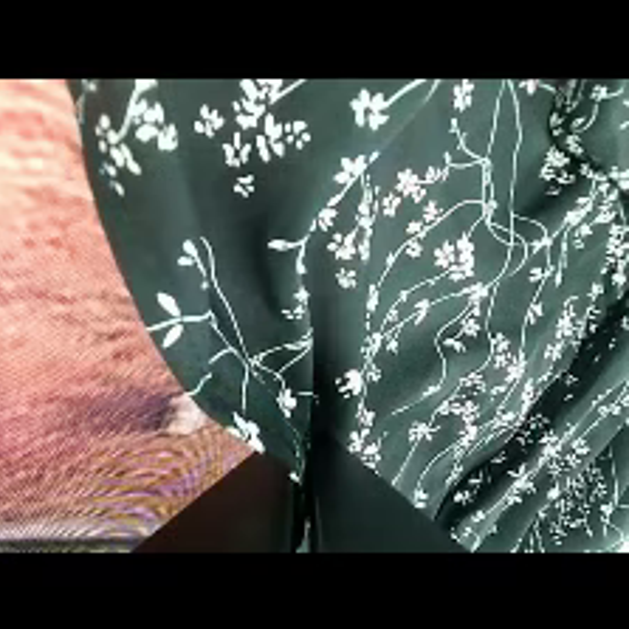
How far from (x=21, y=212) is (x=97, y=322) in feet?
0.085

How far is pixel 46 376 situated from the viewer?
12.8cm

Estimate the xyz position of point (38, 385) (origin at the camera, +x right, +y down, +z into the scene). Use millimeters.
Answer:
(-53, 13, 128)

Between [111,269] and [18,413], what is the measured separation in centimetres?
3.3

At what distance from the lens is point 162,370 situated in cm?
14.4

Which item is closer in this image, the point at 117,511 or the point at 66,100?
the point at 66,100

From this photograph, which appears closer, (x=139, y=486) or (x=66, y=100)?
(x=66, y=100)

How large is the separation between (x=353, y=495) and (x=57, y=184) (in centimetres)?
7.5

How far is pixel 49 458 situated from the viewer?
0.131 meters

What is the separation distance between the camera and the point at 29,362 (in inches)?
4.91

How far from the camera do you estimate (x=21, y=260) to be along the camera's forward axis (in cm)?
11.6

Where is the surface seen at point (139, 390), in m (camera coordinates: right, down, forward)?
(-0.037, 0.016, 0.142)

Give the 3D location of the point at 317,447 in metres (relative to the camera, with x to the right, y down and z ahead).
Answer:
(0.001, 0.028, 0.144)

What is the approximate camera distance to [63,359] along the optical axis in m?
0.129

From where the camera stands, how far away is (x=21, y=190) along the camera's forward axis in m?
0.111

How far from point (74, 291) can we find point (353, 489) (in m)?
0.063

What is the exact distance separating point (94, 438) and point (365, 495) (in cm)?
5.9

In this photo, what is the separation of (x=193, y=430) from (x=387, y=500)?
0.186 feet

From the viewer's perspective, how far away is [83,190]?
118 mm

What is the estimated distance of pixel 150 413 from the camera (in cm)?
14.7
